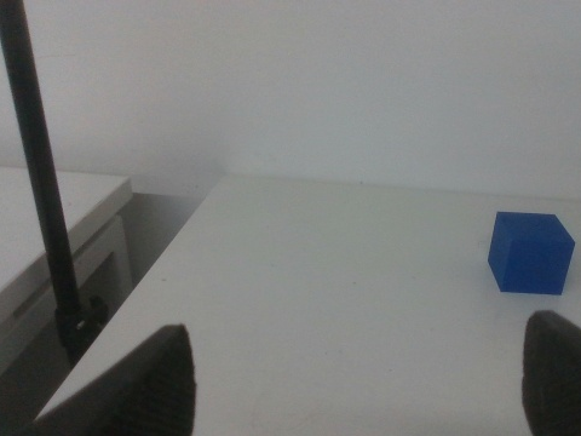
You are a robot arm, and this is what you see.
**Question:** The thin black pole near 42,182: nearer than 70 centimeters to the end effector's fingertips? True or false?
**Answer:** true

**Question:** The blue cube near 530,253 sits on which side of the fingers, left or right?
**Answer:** Going by the photo, right.

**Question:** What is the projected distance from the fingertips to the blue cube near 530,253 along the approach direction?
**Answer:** Roughly 30.5 centimeters.

